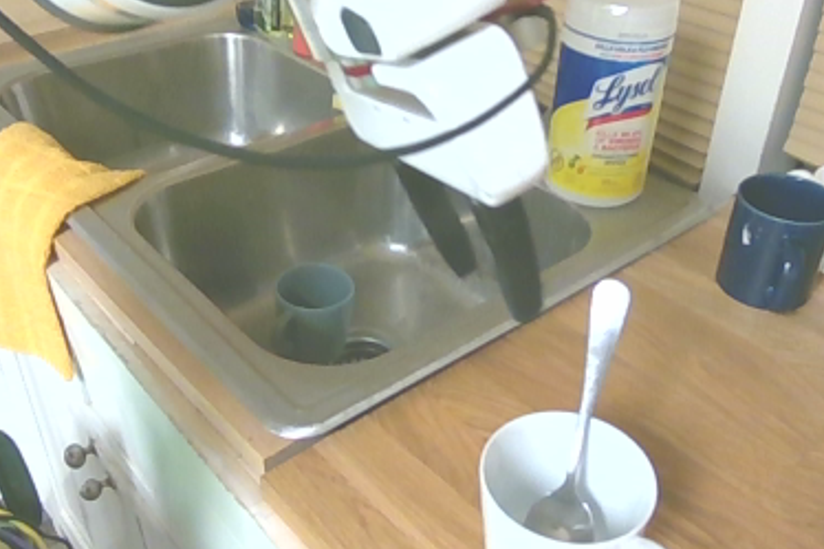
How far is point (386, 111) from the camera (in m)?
0.479
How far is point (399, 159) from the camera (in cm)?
53.1
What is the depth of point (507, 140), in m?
0.393
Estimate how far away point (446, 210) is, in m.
0.551
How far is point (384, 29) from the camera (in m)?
0.375
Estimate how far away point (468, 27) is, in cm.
39.0
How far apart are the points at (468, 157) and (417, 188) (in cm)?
14.7
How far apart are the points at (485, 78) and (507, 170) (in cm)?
4.3
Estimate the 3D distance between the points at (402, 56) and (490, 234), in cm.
11.1
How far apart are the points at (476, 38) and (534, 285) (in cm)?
15.3
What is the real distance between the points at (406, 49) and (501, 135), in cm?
5.7
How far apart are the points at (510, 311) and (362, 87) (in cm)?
15.7
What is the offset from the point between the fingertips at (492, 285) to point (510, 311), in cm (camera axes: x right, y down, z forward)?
0.4, 1.5, -4.5
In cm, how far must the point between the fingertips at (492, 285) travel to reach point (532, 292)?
5.0
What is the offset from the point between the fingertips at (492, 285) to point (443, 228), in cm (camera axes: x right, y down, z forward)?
-2.8, -3.7, 2.2
